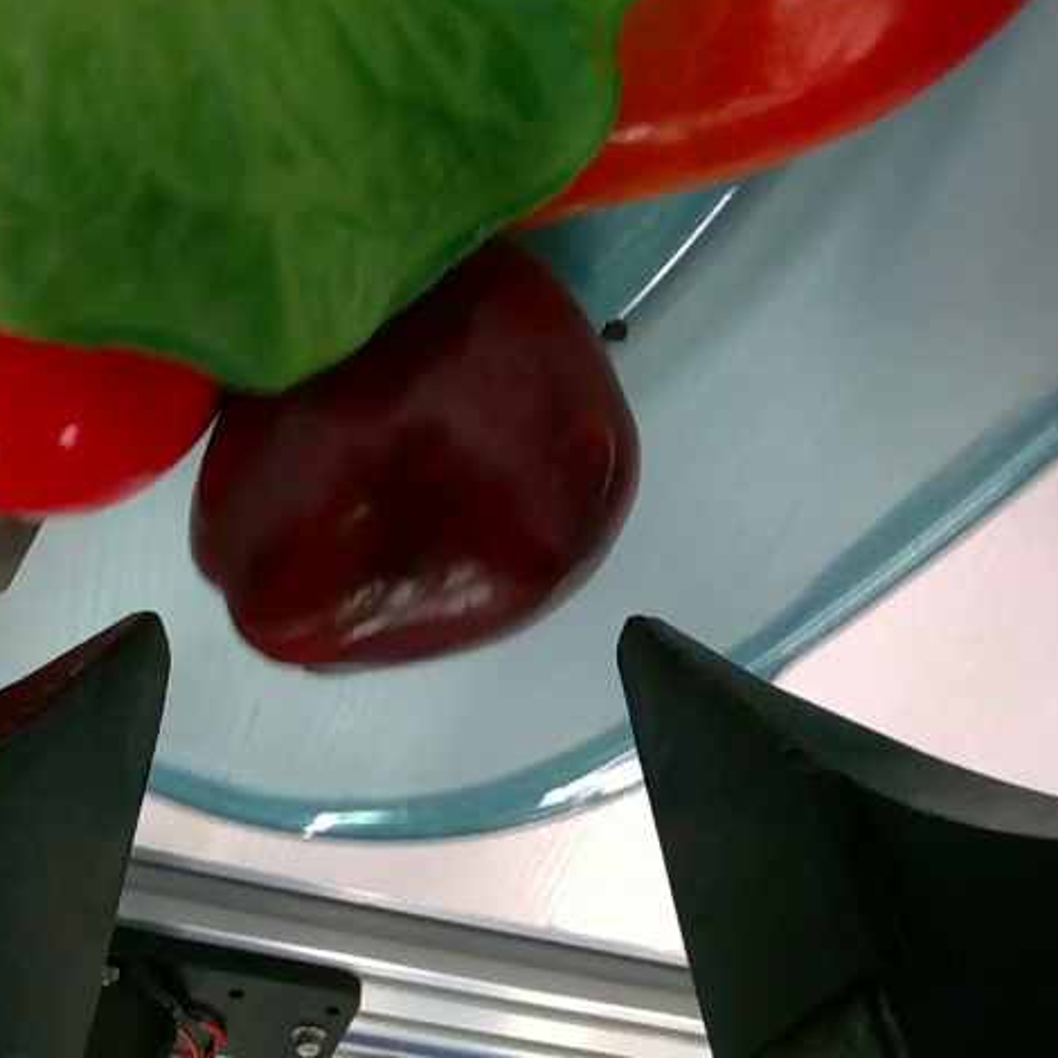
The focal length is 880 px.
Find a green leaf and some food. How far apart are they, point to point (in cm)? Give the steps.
Green leaf: pixel (214, 174), depth: about 9.2 cm
Food: pixel (395, 512), depth: about 13.6 cm
Gap across the image: about 3.9 cm
Depth gap = 13.6 - 9.2 = 4.4 cm
Total distance = sqrt(gap across the image^2 + depth gap^2) = sqrt(3.9^2 + 4.4^2) = 5.9 cm
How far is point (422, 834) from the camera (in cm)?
17.4
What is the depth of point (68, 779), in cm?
10.5
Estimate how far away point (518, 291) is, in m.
0.15
